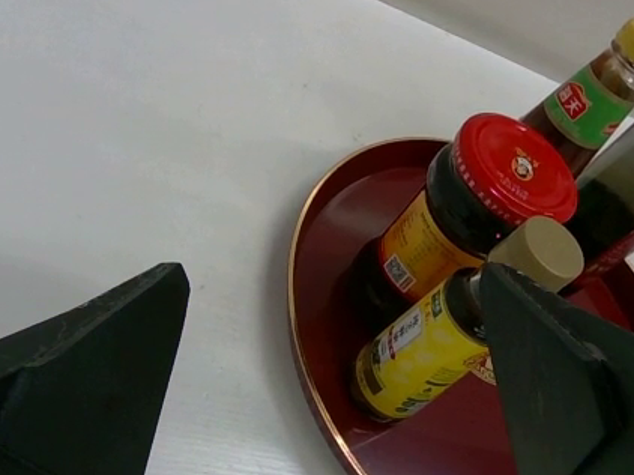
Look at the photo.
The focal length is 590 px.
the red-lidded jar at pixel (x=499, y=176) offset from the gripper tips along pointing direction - 4 inches.
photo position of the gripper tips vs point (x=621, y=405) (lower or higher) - Higher.
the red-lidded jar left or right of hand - Right.
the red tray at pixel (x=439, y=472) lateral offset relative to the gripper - Right: 2 inches.
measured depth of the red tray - 12 inches.
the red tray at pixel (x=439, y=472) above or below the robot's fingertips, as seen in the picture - Below.
